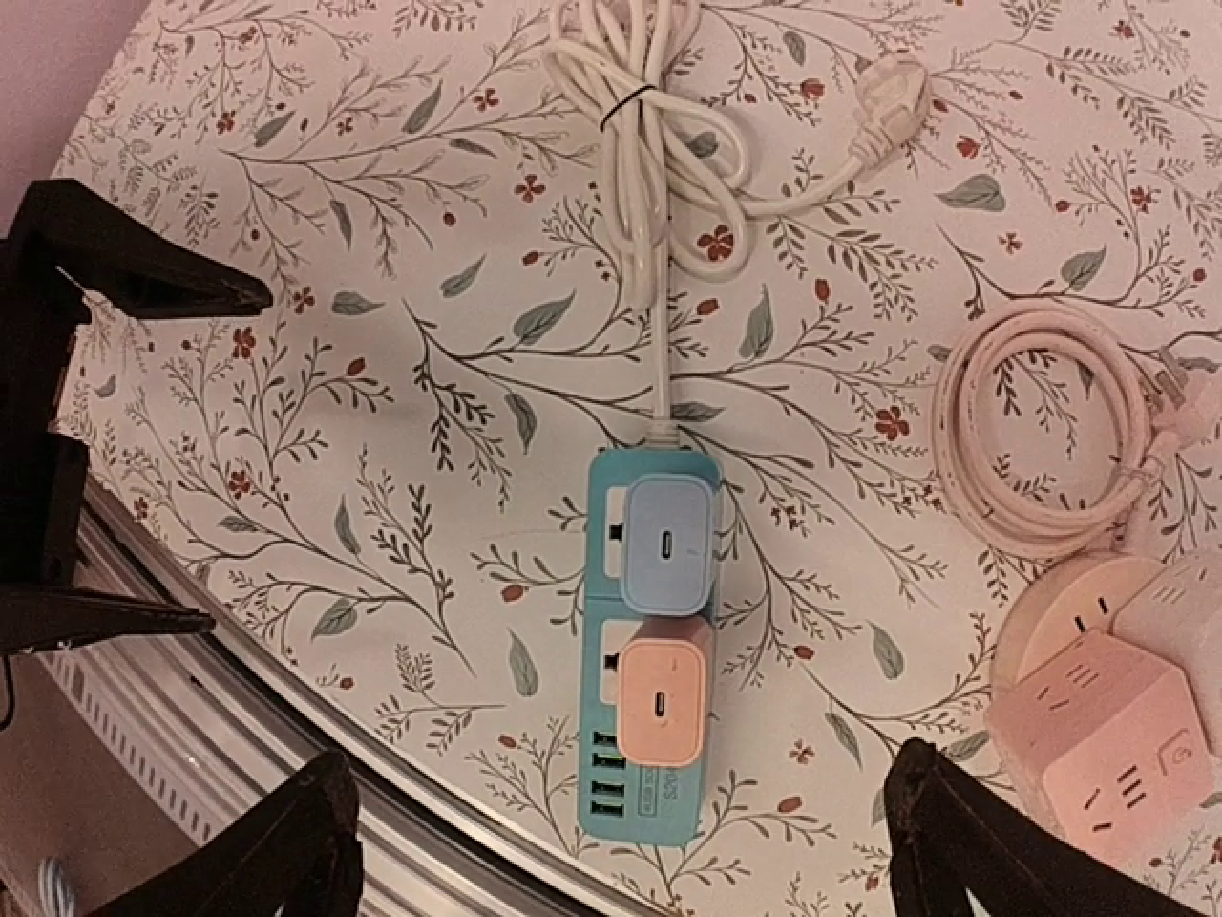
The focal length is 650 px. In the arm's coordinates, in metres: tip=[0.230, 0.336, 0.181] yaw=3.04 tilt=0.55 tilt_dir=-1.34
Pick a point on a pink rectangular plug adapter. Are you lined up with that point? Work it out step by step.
Pink rectangular plug adapter: pixel (669, 658)
Going straight down, the gripper lands at: (685, 654)
Gap right in the image ≈ -0.006 m
Gap up in the image ≈ -0.001 m
Image right, in the arm's axes = (cos(yaw), sin(yaw)) = (cos(3.04), sin(3.04)) = (-0.995, 0.101)
Image up, in the arm's axes = (-sin(yaw), cos(yaw)) = (-0.101, -0.995)
Move = gap right × image right + gap up × image up = -0.006 × (-0.995, 0.101) + (-0.001) × (-0.101, -0.995) = (0.006, 0.000) m
Target = tip + move = (0.230, 0.336) + (0.006, 0.000) = (0.236, 0.336) m
Length of the move = √(0.006² + 0.000²) = 0.006 m
Lined up (within 0.02 m)? 0.006 < 0.02, so yes
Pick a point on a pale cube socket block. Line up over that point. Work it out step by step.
Pale cube socket block: pixel (1096, 736)
Going straight down, the gripper lands at: (685, 654)
Gap right in the image ≈ 0.130 m
Gap up in the image ≈ -0.032 m
Image right, in the arm's axes = (cos(yaw), sin(yaw)) = (cos(3.04), sin(3.04)) = (-0.995, 0.101)
Image up, in the arm's axes = (-sin(yaw), cos(yaw)) = (-0.101, -0.995)
Move = gap right × image right + gap up × image up = 0.130 × (-0.995, 0.101) + (-0.032) × (-0.101, -0.995) = (-0.126, 0.045) m
Target = tip + move = (0.230, 0.336) + (-0.126, 0.045) = (0.104, 0.381) m
Length of the move = √((-0.126)² + 0.045²) = 0.134 m
Lined up already (within 0.02 m)? 0.134 ≥ 0.02, so no
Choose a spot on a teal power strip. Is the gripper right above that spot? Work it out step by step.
Teal power strip: pixel (631, 803)
Going straight down, the gripper lands at: (685, 654)
Gap right in the image ≈ -0.027 m
Gap up in the image ≈ -0.072 m
Image right, in the arm's axes = (cos(yaw), sin(yaw)) = (cos(3.04), sin(3.04)) = (-0.995, 0.101)
Image up, in the arm's axes = (-sin(yaw), cos(yaw)) = (-0.101, -0.995)
Move = gap right × image right + gap up × image up = -0.027 × (-0.995, 0.101) + (-0.072) × (-0.101, -0.995) = (0.034, 0.069) m
Target = tip + move = (0.230, 0.336) + (0.034, 0.069) = (0.264, 0.405) m
Length of the move = √(0.034² + 0.069²) = 0.077 m
Lined up (within 0.02 m)? 0.077 ≥ 0.02, so no
